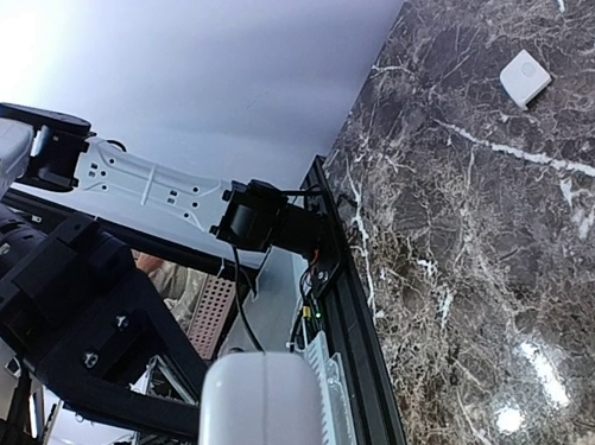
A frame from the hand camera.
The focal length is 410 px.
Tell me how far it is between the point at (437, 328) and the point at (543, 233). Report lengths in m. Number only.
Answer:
0.108
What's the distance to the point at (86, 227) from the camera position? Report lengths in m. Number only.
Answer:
0.153
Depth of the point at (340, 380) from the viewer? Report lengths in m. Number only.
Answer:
0.382
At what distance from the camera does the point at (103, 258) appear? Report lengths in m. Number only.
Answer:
0.155
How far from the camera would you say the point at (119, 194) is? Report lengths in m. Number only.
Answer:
0.458
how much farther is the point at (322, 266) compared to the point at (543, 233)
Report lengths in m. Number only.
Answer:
0.298
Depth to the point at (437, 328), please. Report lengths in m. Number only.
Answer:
0.288
